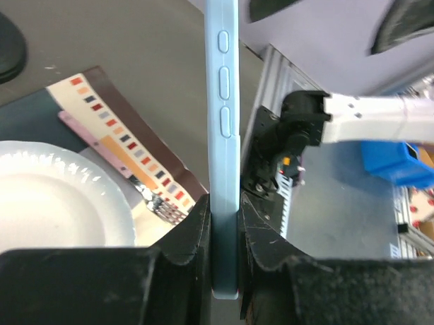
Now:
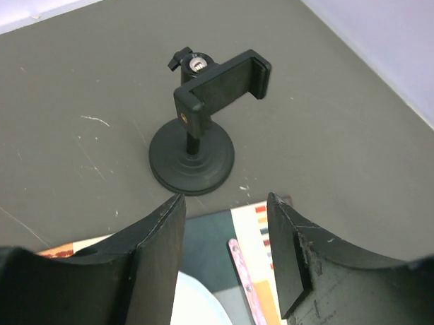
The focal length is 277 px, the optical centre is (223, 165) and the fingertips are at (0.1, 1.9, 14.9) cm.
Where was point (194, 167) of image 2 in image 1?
out of view
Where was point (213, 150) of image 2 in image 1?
out of view
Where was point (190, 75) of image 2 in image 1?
out of view
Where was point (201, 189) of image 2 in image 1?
out of view
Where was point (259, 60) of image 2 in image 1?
out of view
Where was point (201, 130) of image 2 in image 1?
out of view
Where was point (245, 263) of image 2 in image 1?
[83, 126]
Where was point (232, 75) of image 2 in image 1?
out of view
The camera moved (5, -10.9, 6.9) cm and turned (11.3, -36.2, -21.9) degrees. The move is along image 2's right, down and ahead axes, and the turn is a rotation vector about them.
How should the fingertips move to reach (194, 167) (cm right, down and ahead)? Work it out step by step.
In image 1: out of view, so can't triangulate
Depth ≈ 35.0 cm
Right of the camera = (x - centre x) · depth / focal length = (194 - 223) · 35.0 / 277 = -3.7 cm
Down from the camera = (y - centre y) · depth / focal length = (167 - 165) · 35.0 / 277 = 0.3 cm
Offset = (right, down, depth) - fingertips = (-3.7, 0.3, 35.0) - (0.1, 1.9, 14.9) = (-3.8, -1.6, 20.1) cm
Between the fingers? no
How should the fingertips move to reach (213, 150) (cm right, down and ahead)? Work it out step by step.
In image 1: out of view, so can't triangulate
Depth ≈ 36.2 cm
Right of the camera = (x - centre x) · depth / focal length = (213 - 223) · 36.2 / 277 = -1.3 cm
Down from the camera = (y - centre y) · depth / focal length = (150 - 165) · 36.2 / 277 = -2.0 cm
Offset = (right, down, depth) - fingertips = (-1.3, -2.0, 36.2) - (0.1, 1.9, 14.9) = (-1.4, -3.9, 21.3) cm
Between the fingers? no
